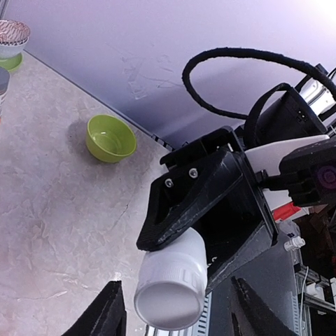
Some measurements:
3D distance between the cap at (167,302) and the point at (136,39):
627 mm
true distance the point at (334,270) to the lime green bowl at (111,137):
2348 mm
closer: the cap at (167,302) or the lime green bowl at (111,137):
The cap
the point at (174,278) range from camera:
88 mm
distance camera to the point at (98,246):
386 mm
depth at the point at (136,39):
577 mm
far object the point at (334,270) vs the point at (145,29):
The point at (334,270)
